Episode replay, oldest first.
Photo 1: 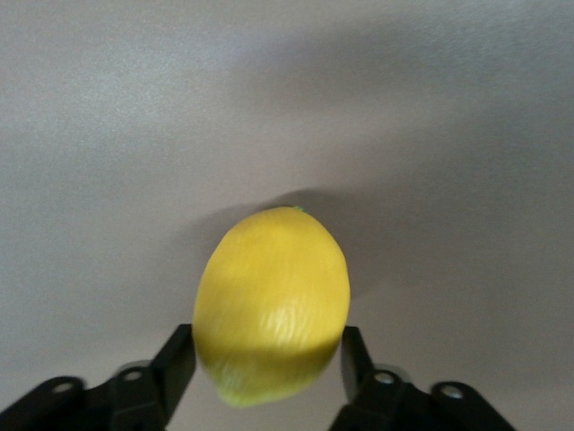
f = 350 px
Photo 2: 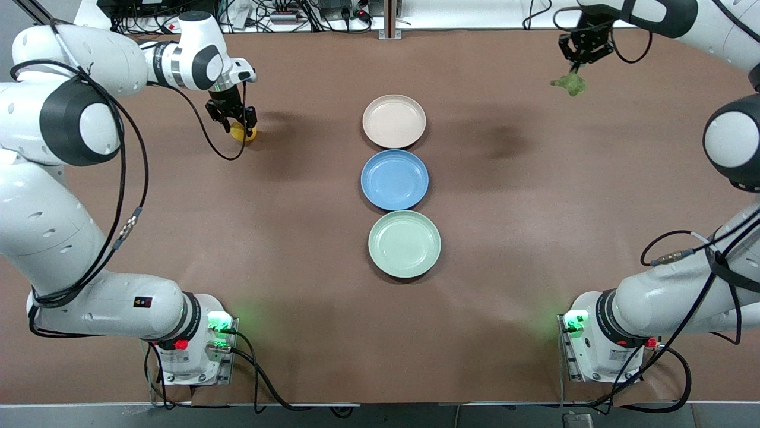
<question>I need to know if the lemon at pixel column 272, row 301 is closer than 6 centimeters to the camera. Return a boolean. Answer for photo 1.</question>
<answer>False</answer>
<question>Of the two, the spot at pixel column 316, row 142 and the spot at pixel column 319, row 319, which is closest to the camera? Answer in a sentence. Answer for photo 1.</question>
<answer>I'd say the spot at pixel column 319, row 319.</answer>
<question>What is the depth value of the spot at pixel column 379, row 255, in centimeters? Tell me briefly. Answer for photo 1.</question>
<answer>About 18.6 centimeters from the camera.</answer>
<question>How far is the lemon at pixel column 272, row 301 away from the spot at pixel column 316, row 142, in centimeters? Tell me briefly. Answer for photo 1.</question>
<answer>8.1 centimeters or so.</answer>
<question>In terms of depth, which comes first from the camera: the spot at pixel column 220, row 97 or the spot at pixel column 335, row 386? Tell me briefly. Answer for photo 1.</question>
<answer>The spot at pixel column 220, row 97, it seems.</answer>
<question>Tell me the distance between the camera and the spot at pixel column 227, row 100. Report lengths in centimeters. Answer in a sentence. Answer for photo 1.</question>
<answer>I'd estimate 16.1 centimeters.</answer>
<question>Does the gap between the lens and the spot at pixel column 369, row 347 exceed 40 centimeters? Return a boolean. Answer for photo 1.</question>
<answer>False</answer>
